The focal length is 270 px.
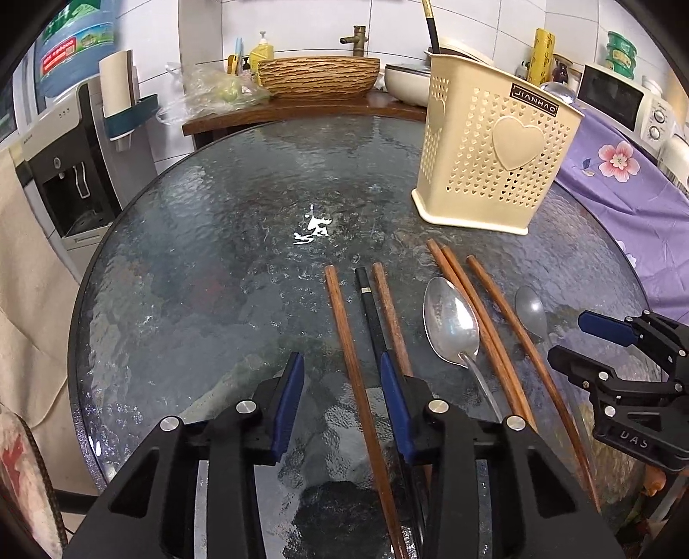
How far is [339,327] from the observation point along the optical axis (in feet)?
0.517

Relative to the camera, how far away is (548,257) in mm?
223

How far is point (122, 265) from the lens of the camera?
0.187m

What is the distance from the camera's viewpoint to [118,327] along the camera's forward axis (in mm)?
147

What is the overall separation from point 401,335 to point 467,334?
1.58 inches

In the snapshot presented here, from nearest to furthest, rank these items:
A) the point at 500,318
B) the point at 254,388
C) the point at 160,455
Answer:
the point at 160,455, the point at 254,388, the point at 500,318

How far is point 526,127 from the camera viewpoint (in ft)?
0.478

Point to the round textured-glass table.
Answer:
(181,267)

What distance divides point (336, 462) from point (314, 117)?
590 mm

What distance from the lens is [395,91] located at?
622mm

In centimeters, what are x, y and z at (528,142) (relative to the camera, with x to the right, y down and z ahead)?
(15.5, -12.4, 15.6)

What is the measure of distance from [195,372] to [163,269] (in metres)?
0.105

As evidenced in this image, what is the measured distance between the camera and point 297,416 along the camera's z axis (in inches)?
4.94

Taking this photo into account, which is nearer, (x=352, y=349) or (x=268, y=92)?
(x=352, y=349)

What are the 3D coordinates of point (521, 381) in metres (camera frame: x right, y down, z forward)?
(0.116, 0.060, 0.138)

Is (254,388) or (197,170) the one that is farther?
(197,170)

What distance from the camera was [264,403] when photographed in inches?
3.10

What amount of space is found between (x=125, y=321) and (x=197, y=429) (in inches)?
6.02
